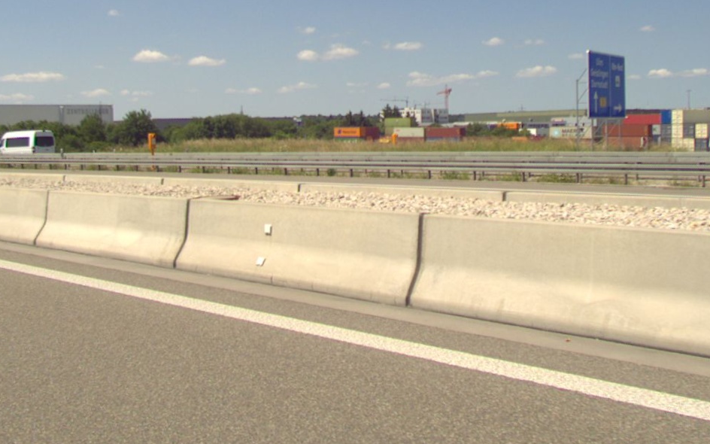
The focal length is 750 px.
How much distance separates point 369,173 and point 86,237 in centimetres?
2452

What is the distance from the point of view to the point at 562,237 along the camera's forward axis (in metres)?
6.19

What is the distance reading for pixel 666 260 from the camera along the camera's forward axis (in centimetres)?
569

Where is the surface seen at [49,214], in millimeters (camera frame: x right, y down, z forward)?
(-4689, -109, 11412)

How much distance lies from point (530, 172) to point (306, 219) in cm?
1947

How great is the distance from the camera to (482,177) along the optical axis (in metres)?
29.7

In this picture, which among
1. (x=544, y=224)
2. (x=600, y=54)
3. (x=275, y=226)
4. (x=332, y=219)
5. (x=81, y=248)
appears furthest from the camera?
(x=600, y=54)

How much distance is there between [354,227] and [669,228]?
2.94 meters

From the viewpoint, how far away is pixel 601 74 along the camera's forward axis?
38.2 metres

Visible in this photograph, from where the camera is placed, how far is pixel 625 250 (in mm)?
5846

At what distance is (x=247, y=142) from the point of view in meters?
59.7

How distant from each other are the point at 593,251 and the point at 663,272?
1.87ft

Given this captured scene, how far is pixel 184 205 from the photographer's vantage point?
9293 millimetres

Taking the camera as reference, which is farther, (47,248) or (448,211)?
(47,248)

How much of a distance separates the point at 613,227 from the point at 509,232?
2.92 feet

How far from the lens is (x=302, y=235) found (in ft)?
26.3

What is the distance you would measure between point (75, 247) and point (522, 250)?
6803 millimetres

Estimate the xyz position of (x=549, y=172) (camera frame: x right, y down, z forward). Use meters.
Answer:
(6.61, -1.65, 25.75)

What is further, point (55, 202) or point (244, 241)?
point (55, 202)

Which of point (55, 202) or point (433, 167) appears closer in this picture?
point (55, 202)

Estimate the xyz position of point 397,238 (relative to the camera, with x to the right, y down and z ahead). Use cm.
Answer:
(40, 15, 723)

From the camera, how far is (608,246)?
19.6 feet

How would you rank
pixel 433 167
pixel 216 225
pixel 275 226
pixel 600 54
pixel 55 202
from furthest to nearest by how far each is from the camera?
pixel 600 54 → pixel 433 167 → pixel 55 202 → pixel 216 225 → pixel 275 226
